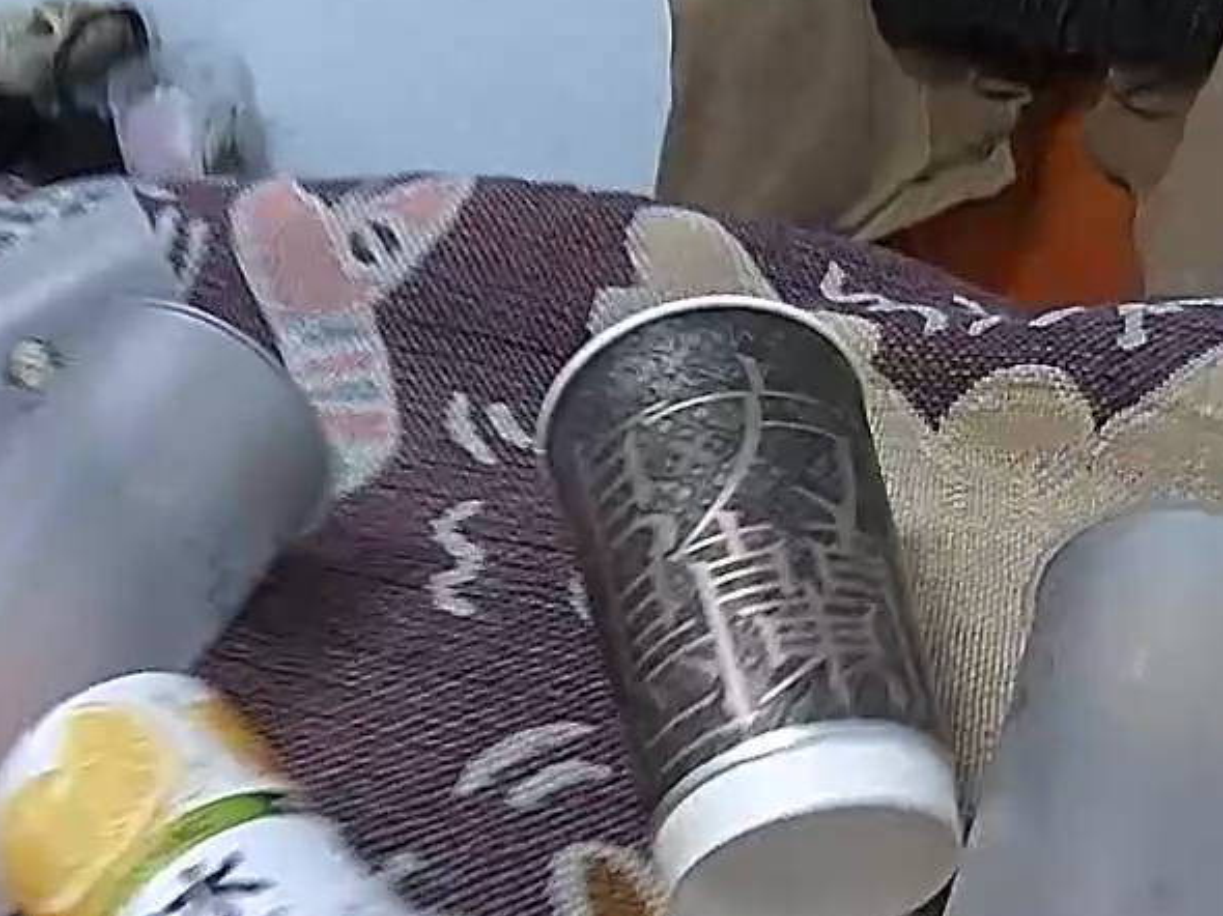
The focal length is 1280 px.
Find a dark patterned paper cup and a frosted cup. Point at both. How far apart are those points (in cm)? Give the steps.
Dark patterned paper cup: pixel (709, 452), depth ≈ 27.5 cm
Frosted cup: pixel (1192, 687), depth ≈ 22.8 cm
Difference in the image plane ≈ 10.4 cm
Depth difference = 27.5 - 22.8 = 4.7 cm
Distance = sqrt(difference in the image plane^2 + depth difference^2) = sqrt(10.4^2 + 4.7^2) = 11.4 cm
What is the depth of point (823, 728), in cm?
23.3
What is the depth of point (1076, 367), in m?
0.371
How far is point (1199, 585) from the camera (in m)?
0.236
